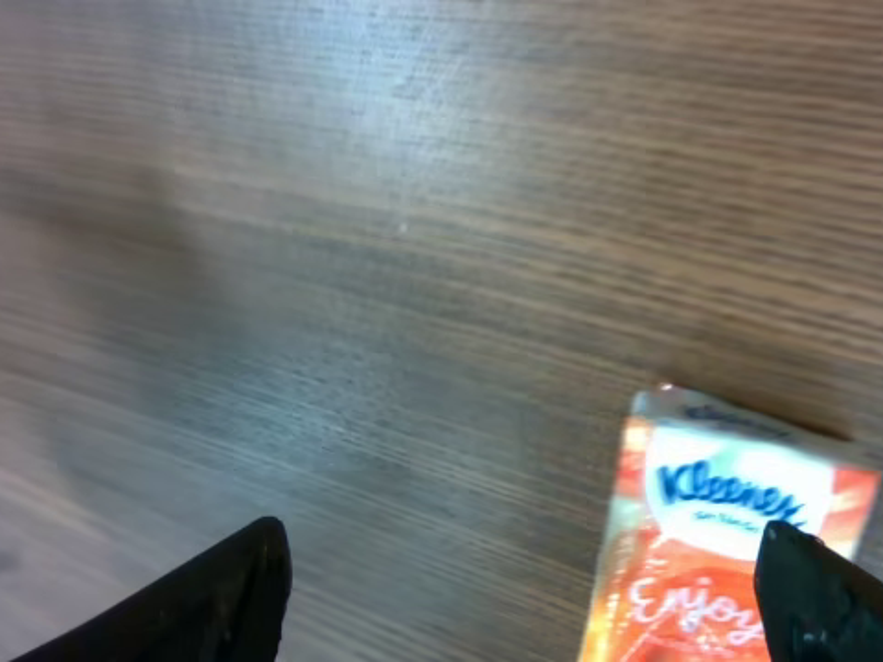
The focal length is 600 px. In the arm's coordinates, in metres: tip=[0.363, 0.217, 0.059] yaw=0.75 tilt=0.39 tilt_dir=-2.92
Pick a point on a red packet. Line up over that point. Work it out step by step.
Red packet: pixel (722, 469)
Spot straight below the gripper: (606, 408)
Error right in the picture ~ 0.029 m
Error up in the picture ~ -0.001 m
Picture right, in the arm's axes = (cos(yaw), sin(yaw)) = (cos(0.75), sin(0.75)) = (0.732, 0.682)
Picture up, in the arm's axes = (-sin(yaw), cos(yaw)) = (-0.682, 0.732)
Move = error right * picture right + error up * picture up = 0.029 * (0.732, 0.682) + (-0.001) * (-0.682, 0.732) = (0.022, 0.019) m
New position = tip + move = (0.363, 0.217) + (0.022, 0.019) = (0.385, 0.236) m
Distance to move = sqrt(0.022**2 + 0.019**2) = 0.029 m
Already lined up (within 0.02 m)? 0.029 >= 0.02, so no
